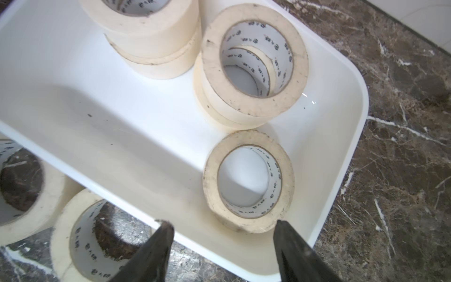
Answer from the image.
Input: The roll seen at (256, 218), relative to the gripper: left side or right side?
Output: Right
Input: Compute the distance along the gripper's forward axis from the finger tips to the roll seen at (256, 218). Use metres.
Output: ~0.066 m
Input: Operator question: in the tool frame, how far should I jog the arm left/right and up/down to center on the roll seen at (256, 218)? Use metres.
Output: Right by 0.036 m, down by 0.074 m
